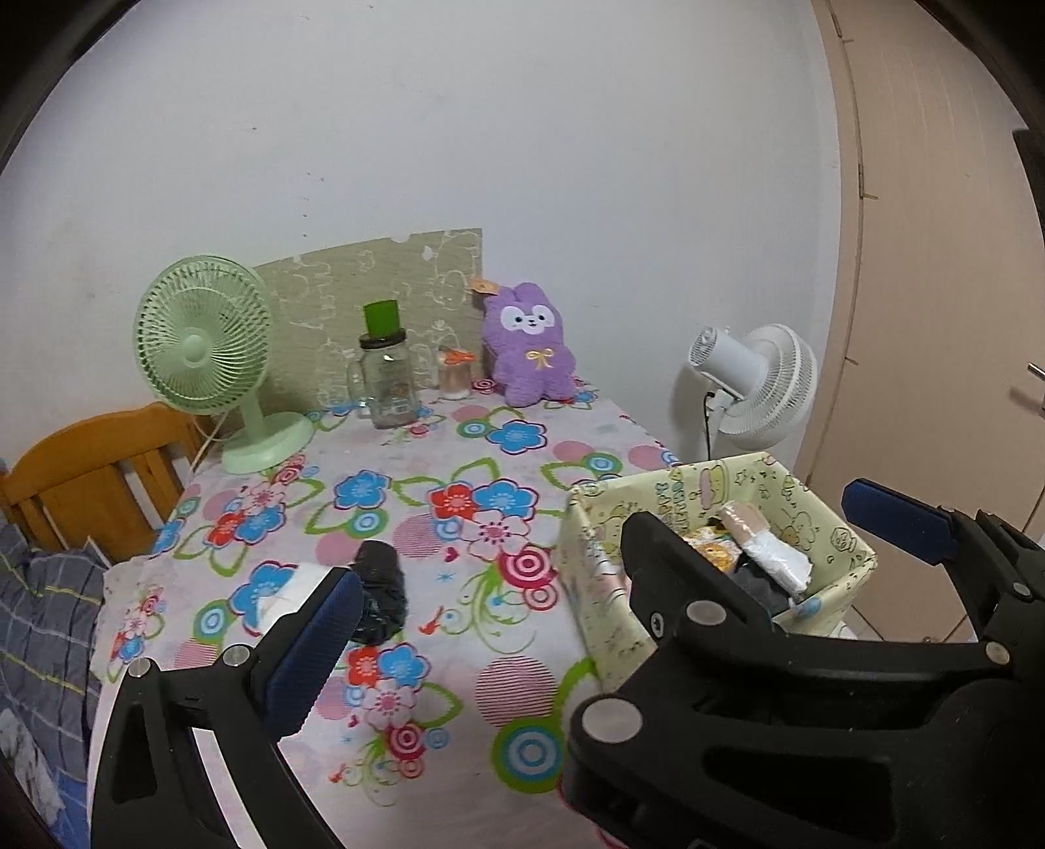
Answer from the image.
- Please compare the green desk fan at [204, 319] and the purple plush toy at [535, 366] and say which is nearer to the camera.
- The green desk fan
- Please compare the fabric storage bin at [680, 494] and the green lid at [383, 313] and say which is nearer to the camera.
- The fabric storage bin
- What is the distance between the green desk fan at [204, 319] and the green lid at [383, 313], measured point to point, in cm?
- Around 25.2 cm
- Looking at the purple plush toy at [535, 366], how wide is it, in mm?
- Around 115 mm
